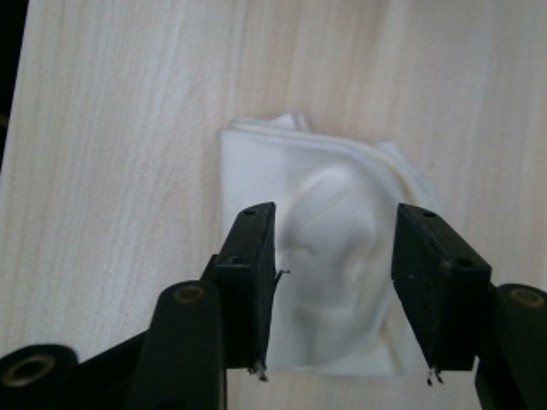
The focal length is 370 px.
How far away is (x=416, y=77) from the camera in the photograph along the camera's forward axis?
151mm

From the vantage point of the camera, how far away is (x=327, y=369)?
0.148m

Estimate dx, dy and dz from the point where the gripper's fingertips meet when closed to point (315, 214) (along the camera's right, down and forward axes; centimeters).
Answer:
(-0.3, -0.3, 1.0)

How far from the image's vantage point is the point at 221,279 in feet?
0.229

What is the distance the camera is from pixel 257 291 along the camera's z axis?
7.2 centimetres

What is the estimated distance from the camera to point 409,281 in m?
0.085

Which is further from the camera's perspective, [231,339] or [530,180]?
[530,180]

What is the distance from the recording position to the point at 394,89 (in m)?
0.151

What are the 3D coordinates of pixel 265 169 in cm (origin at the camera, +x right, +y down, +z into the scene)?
(-0.2, -1.2, 12.8)

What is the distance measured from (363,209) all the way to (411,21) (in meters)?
0.091

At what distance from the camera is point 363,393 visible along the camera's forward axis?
151 millimetres

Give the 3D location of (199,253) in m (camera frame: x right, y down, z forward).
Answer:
(-0.030, 0.020, 0.152)

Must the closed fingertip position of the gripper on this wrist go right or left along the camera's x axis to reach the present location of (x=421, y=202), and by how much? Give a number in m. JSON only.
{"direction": "right", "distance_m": 0.041}

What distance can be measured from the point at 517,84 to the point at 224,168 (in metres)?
0.128

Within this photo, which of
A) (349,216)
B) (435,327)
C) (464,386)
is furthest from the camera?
(464,386)

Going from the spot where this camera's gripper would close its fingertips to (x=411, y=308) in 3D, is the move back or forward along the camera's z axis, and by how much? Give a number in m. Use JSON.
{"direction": "back", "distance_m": 0.028}

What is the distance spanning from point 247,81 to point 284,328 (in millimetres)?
98

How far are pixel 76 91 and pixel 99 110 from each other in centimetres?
1.2

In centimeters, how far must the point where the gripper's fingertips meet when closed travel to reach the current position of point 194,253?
6.5

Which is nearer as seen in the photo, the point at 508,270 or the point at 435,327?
the point at 435,327

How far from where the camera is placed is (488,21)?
0.151 metres

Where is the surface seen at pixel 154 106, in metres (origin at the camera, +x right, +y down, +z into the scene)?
(-0.048, -0.040, 0.153)

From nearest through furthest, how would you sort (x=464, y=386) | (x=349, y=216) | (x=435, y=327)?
1. (x=435, y=327)
2. (x=349, y=216)
3. (x=464, y=386)

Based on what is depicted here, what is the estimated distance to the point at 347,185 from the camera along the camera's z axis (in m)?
0.120

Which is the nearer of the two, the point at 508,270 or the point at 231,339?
the point at 231,339

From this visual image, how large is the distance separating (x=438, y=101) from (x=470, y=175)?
0.034 m

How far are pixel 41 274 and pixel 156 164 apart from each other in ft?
0.206
